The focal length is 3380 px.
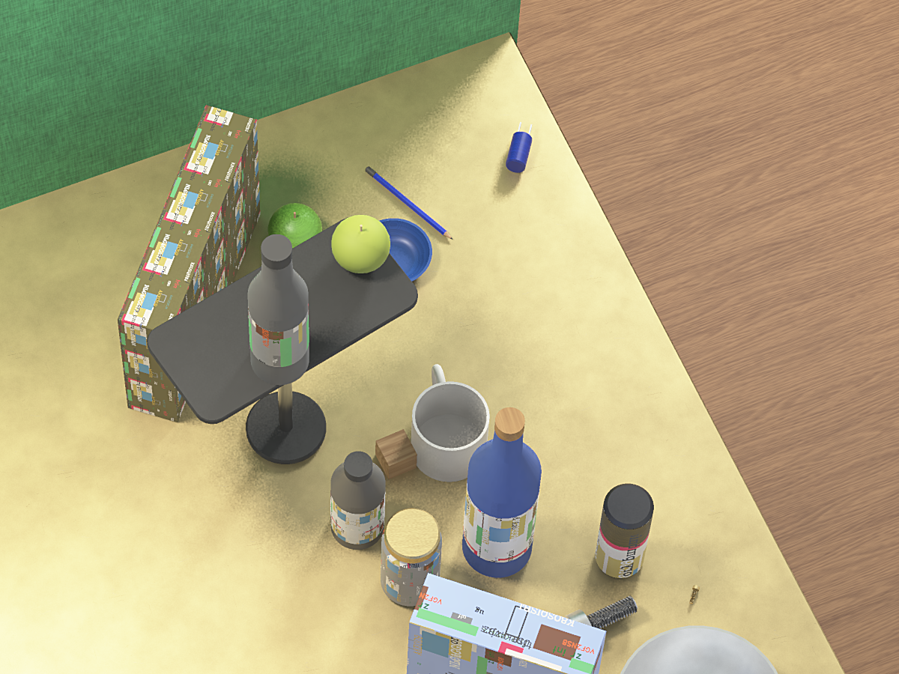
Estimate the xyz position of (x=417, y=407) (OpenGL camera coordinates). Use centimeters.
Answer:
(-3.4, -7.6, -365.1)

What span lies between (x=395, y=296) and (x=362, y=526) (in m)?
0.263

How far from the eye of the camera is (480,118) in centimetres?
390.6

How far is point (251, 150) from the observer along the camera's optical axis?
367.5 cm

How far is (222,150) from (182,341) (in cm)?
26.7

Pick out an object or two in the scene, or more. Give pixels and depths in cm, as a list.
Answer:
- pencil (407, 201): 384.2 cm
- cube (395, 454): 366.1 cm

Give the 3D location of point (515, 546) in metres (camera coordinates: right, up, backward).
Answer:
(0.069, -0.221, -3.569)

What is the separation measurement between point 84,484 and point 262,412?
0.210 meters

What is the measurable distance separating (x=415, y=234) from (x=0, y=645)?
2.183ft

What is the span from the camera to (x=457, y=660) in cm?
335.0

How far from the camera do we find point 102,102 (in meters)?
3.728

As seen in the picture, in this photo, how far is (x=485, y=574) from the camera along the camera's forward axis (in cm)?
363.0

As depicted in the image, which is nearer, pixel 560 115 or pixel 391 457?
pixel 391 457

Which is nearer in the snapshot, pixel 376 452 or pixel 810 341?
pixel 376 452

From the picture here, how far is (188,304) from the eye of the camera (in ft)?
11.738

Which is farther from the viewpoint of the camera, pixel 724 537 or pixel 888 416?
pixel 888 416

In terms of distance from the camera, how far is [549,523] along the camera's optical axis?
3665 millimetres

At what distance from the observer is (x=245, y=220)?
12.327 ft
